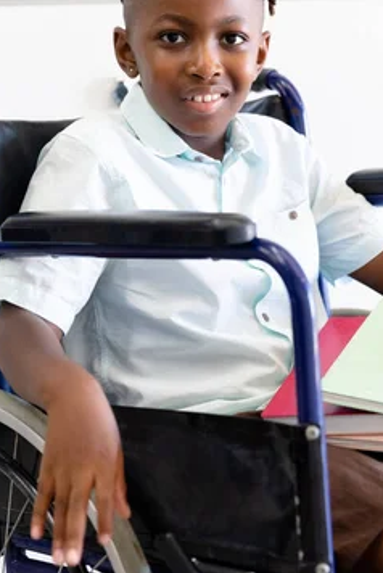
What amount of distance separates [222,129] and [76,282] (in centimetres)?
26

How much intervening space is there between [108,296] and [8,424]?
0.20 metres

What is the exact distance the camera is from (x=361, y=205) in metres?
1.47

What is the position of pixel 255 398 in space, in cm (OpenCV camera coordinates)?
(6, 10, 129)

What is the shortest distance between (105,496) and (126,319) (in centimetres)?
28

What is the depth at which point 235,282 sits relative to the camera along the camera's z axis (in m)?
1.34

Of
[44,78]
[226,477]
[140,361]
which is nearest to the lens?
[226,477]

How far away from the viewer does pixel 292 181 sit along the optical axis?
147 centimetres

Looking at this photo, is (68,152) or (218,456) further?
(68,152)

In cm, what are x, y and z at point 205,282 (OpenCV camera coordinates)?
(1, 0, 132)

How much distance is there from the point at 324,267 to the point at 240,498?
1.66 ft

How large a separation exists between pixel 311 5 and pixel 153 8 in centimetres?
76

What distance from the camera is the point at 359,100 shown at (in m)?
2.11

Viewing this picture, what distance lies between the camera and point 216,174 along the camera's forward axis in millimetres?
1408

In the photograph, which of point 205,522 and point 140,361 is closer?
point 205,522

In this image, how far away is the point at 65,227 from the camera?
3.53 ft

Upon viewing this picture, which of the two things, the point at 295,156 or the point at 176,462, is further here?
the point at 295,156

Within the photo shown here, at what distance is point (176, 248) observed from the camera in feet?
3.31

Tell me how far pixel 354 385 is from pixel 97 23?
3.38 ft

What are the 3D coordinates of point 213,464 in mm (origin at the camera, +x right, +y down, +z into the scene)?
(17, 137, 1094)

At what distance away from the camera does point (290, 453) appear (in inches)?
40.6

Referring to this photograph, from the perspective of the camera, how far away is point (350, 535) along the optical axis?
1120mm

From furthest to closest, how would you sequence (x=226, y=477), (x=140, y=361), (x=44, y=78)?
(x=44, y=78) > (x=140, y=361) > (x=226, y=477)
